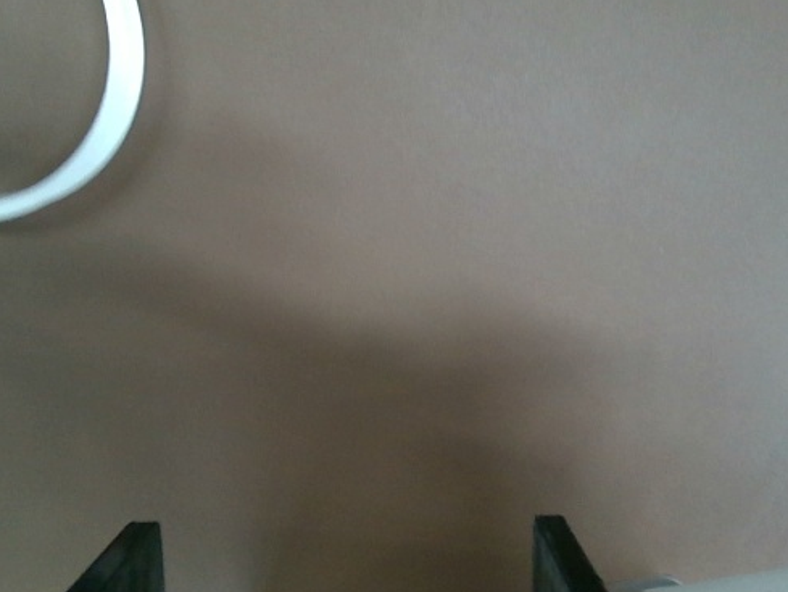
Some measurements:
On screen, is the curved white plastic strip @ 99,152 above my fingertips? yes
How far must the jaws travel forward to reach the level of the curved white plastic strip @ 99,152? 123 mm
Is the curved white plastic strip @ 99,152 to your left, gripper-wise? yes
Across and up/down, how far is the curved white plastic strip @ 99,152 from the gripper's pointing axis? left by 119 mm and up by 116 mm
